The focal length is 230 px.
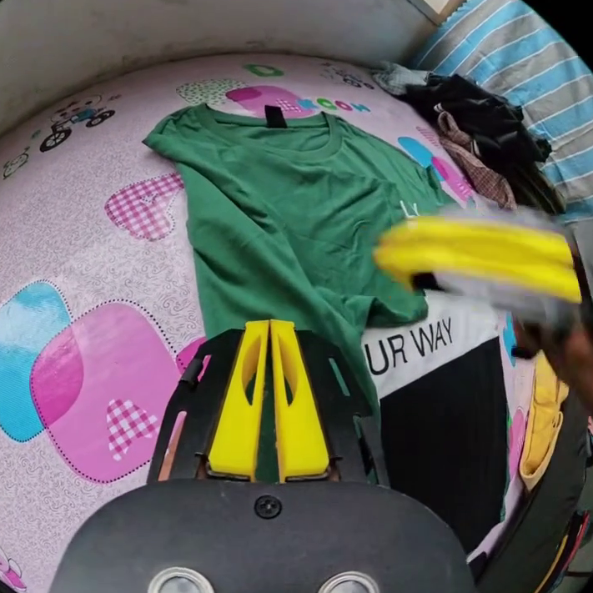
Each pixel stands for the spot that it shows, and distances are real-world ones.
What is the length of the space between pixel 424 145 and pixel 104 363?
0.641m

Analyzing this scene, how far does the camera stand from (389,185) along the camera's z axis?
27.6 centimetres

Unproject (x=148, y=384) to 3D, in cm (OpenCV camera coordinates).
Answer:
(-9.8, 5.6, 12.6)

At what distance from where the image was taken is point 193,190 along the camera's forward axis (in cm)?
17.2

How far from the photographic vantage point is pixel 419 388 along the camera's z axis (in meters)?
0.193

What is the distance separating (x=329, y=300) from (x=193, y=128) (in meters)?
0.240

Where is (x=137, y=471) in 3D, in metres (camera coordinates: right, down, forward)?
(-0.103, 0.115, 0.102)

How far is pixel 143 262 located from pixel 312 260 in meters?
0.135

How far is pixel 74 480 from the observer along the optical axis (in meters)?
0.079

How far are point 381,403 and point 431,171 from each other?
1.190 ft

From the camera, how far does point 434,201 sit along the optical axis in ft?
1.012

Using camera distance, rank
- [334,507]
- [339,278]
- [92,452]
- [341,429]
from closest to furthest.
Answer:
1. [334,507]
2. [341,429]
3. [92,452]
4. [339,278]

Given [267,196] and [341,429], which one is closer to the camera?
[341,429]

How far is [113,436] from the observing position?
0.105 m

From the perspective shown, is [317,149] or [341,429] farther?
[317,149]

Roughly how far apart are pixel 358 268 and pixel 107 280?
0.692 ft

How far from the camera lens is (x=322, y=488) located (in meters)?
0.045

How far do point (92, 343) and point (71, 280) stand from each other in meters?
0.057

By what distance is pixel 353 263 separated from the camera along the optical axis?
214 mm

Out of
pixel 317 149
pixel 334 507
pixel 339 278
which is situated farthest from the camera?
pixel 317 149

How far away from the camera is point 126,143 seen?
0.190 metres

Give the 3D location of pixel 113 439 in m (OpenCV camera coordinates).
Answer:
(-0.121, 0.093, 0.104)

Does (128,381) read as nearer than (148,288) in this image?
Yes
